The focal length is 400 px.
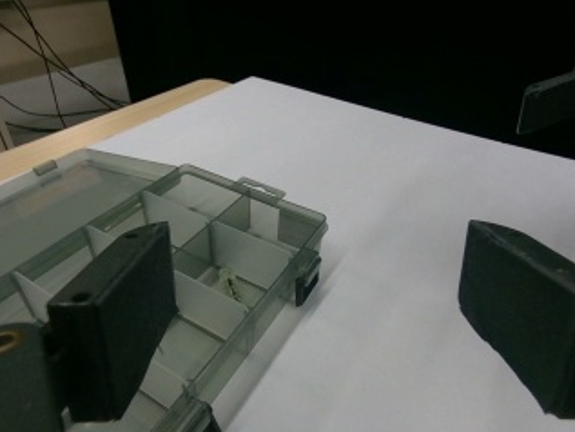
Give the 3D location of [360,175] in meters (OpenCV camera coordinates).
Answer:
(0.073, -0.041, 0.398)

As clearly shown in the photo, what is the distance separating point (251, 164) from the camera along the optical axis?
1.323 feet

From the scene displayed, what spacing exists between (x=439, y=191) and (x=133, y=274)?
1.188 feet

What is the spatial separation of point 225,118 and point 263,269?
28.4cm

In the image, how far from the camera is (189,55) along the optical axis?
46.35 inches

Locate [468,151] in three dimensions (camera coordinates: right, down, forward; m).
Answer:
(0.210, -0.074, 0.454)

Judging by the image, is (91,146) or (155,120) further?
(155,120)

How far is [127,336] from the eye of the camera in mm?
66

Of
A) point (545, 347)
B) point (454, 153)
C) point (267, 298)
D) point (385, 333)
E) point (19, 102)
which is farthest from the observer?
point (19, 102)

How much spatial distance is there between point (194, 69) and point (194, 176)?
3.248ft

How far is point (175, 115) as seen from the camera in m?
0.488

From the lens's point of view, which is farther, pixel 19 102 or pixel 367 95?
pixel 19 102

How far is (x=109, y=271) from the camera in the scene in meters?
0.066

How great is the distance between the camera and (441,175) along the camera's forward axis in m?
0.407

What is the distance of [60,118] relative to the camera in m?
1.715

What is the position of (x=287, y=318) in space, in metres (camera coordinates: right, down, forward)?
(0.000, 0.066, 0.253)

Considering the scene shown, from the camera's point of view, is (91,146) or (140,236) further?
(91,146)

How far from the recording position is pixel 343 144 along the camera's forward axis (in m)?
0.452

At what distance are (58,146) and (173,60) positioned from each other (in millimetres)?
880

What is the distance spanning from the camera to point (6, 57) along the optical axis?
53.49 inches

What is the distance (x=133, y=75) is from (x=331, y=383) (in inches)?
55.43

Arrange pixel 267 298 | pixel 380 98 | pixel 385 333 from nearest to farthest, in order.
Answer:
pixel 267 298 → pixel 385 333 → pixel 380 98

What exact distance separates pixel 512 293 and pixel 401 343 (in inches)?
7.24
